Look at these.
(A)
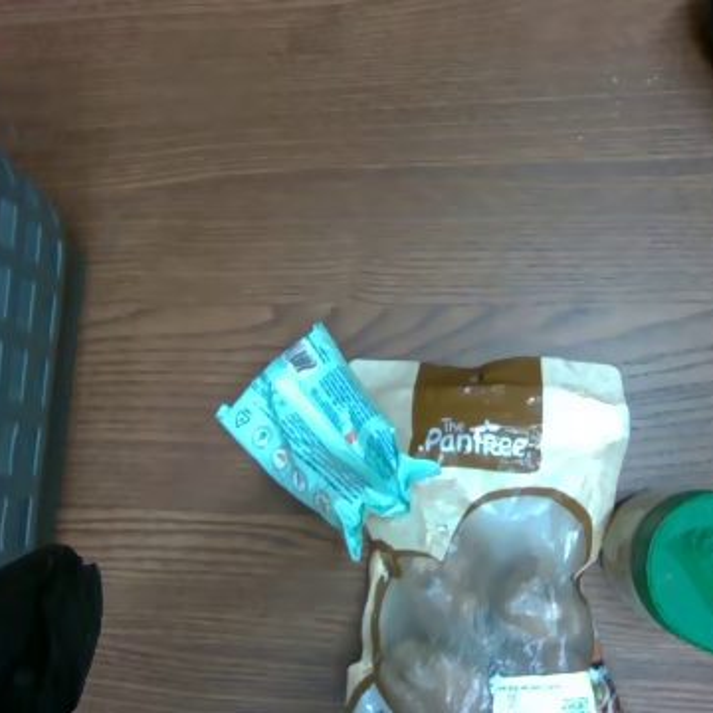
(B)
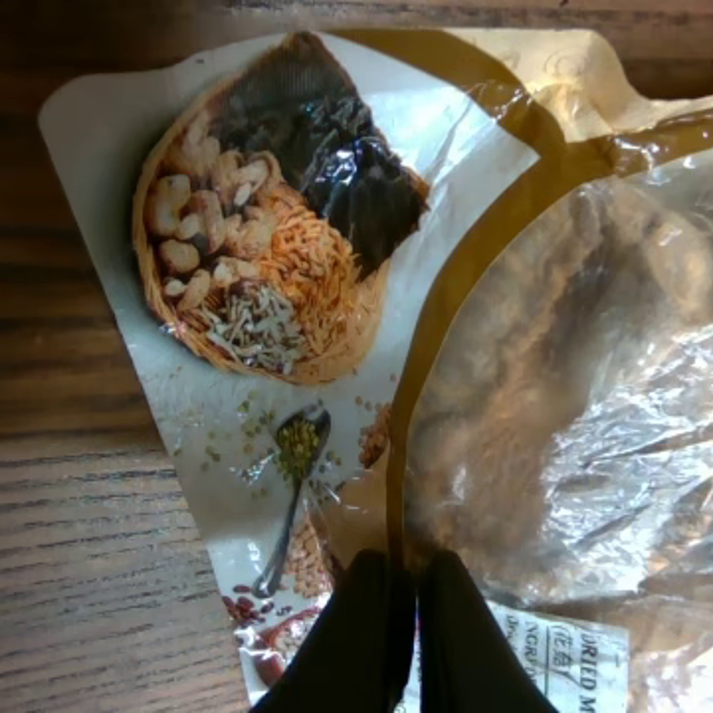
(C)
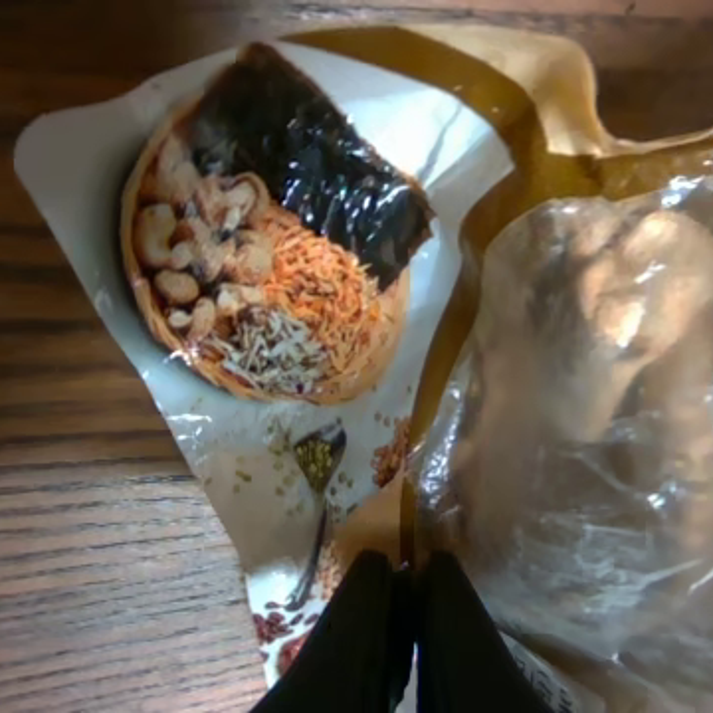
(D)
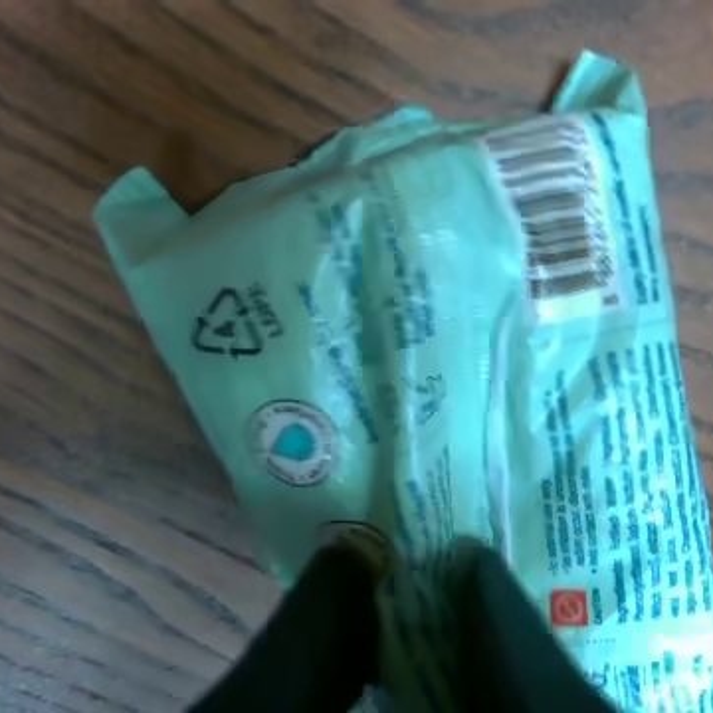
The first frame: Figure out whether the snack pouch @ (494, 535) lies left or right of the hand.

I'm going with right.

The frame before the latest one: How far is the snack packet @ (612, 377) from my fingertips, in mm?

Estimated at 50 millimeters.

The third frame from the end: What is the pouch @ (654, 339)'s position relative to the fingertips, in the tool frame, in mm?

Looks like 46 millimeters right, 26 millimeters up and 31 millimeters forward.

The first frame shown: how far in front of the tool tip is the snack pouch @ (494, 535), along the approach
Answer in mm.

Approximately 185 millimeters.

